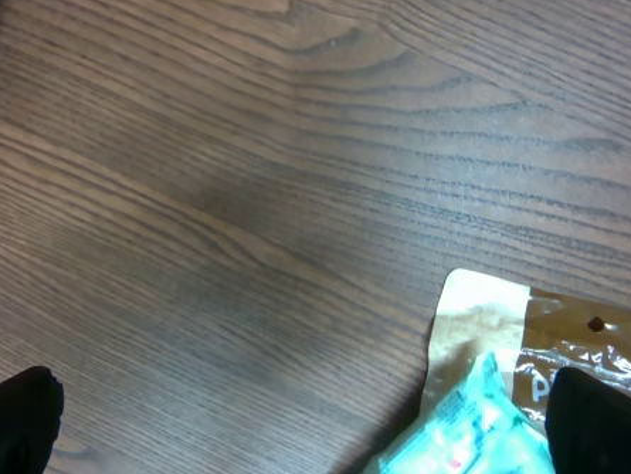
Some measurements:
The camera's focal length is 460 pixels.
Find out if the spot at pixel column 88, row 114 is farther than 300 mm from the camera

no

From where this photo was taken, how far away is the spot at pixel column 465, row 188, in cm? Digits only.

24.9

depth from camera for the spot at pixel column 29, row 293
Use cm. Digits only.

26.6

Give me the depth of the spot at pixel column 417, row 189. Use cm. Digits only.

25.0

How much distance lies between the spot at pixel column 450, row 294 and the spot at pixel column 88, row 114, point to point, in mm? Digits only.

225

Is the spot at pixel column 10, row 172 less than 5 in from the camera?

no

